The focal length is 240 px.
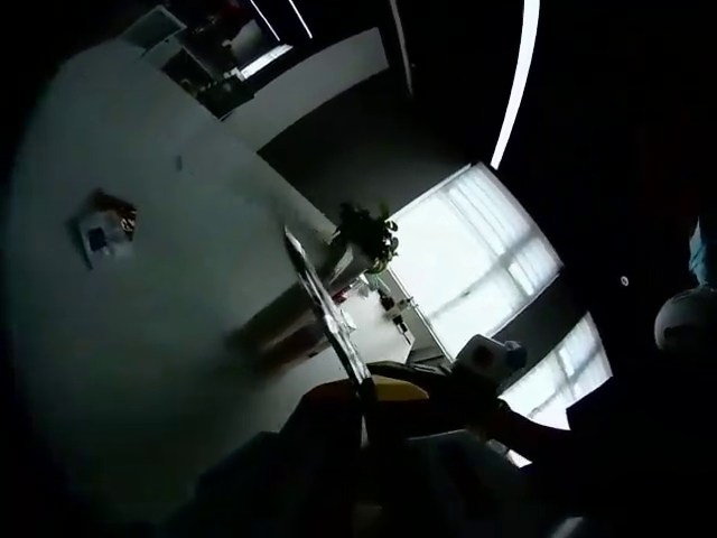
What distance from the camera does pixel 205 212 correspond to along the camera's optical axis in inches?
13.45

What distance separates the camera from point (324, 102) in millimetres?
2602

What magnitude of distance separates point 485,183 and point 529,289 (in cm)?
138.4

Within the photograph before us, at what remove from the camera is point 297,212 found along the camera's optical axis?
39.66 inches

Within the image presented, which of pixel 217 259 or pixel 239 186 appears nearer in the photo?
pixel 217 259

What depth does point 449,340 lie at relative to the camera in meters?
2.322

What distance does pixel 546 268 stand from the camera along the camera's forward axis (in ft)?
7.039

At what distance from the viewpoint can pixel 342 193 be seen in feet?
9.066

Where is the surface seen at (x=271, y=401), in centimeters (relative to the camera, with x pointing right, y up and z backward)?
(-10.8, -15.7, -23.3)

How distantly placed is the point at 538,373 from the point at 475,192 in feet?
7.546

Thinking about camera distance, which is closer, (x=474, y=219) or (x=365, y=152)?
(x=474, y=219)

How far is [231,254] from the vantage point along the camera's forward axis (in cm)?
35.3

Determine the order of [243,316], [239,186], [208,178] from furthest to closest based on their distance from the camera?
[239,186] > [208,178] > [243,316]

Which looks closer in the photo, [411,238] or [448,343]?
[448,343]

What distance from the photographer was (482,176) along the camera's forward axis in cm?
253.9

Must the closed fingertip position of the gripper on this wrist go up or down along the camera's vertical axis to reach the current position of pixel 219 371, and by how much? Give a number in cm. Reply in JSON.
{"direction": "down", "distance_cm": 5.6}

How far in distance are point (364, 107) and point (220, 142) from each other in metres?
2.892

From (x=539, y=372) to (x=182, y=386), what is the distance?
303.3 centimetres

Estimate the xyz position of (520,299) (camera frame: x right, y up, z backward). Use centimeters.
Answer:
(174.6, -34.2, -218.9)

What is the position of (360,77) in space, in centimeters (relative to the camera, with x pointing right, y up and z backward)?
(-3.8, 251.7, -236.5)

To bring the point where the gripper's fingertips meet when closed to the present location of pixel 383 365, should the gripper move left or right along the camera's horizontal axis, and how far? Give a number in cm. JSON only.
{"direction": "right", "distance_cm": 2.7}

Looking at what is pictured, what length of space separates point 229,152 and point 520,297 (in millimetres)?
2786

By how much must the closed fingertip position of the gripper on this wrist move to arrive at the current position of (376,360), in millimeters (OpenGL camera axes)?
(45, -230, -564)

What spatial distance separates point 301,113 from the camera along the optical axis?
2.470m

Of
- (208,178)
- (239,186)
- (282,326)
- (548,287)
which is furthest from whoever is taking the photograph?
(548,287)

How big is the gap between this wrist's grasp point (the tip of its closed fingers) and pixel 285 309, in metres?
0.160

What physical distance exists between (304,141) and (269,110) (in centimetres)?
71.6
